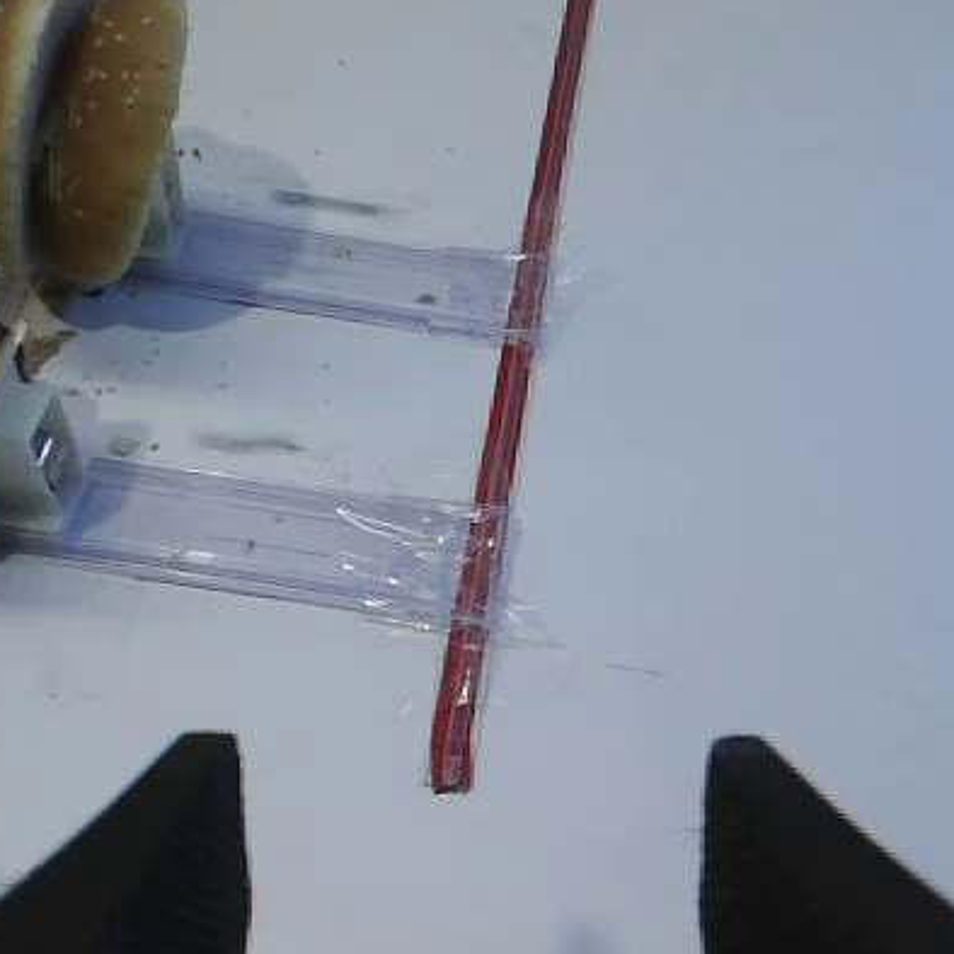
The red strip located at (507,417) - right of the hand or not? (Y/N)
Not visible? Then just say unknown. Y
